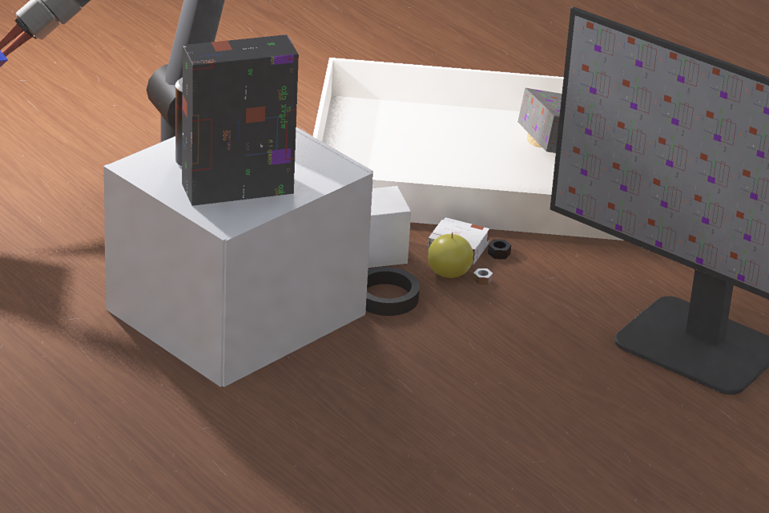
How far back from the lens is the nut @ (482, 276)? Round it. 12 feet.
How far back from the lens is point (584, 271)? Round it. 12 feet.
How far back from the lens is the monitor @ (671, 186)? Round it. 12 feet.
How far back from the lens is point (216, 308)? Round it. 11 feet.
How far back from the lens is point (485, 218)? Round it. 13 feet.
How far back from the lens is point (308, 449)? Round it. 11 feet.
